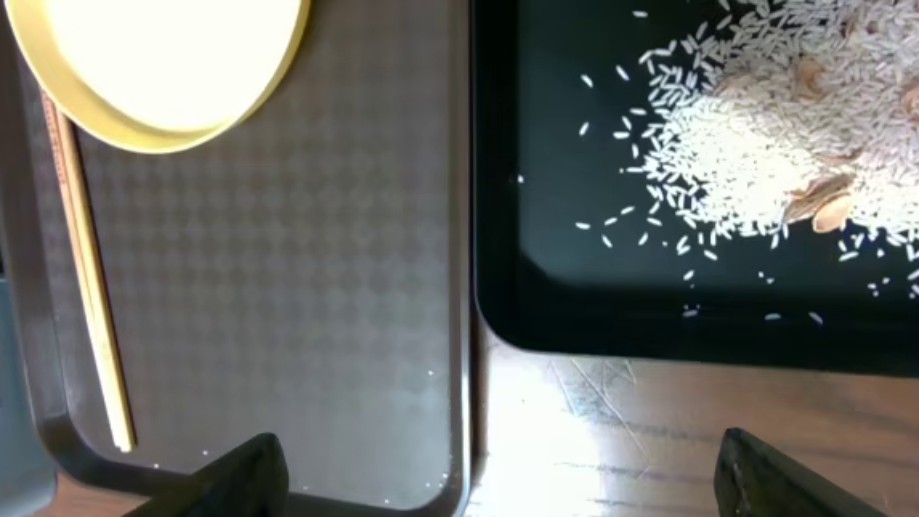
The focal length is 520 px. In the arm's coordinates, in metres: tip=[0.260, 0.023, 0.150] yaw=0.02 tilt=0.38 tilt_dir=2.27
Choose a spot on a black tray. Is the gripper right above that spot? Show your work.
Black tray: at (579, 297)
Where the gripper would land: (572, 315)
Gap right in the image: about 0.003 m
Gap up in the image: about 0.008 m
Image right, in the arm's axes = (cos(yaw), sin(yaw)) = (cos(0.02), sin(0.02)) = (1.000, 0.020)
Image up, in the arm's axes = (-sin(yaw), cos(yaw)) = (-0.020, 1.000)
Move = gap right * image right + gap up * image up = 0.003 * (1.000, 0.020) + 0.008 * (-0.020, 1.000) = (0.003, 0.008) m
Target = tip + move = (0.260, 0.023) + (0.003, 0.008) = (0.263, 0.031) m
Distance to move = sqrt(0.003^2 + 0.008^2) = 0.009 m
Lined up (within 0.02 m)? 0.009 < 0.02, so yes
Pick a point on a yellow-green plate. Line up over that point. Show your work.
Yellow-green plate: at (159, 69)
Where the gripper would land: (572, 315)
Gap right in the image: about -0.227 m
Gap up in the image: about 0.126 m
Image right, in the arm's axes = (cos(yaw), sin(yaw)) = (cos(0.02), sin(0.02)) = (1.000, 0.020)
Image up, in the arm's axes = (-sin(yaw), cos(yaw)) = (-0.020, 1.000)
Move = gap right * image right + gap up * image up = -0.227 * (1.000, 0.020) + 0.126 * (-0.020, 1.000) = (-0.230, 0.121) m
Target = tip + move = (0.260, 0.023) + (-0.230, 0.121) = (0.030, 0.144) m
Distance to move = sqrt((-0.230)^2 + 0.121^2) = 0.260 m
Lined up before moving (within 0.02 m)? 0.260 >= 0.02, so no
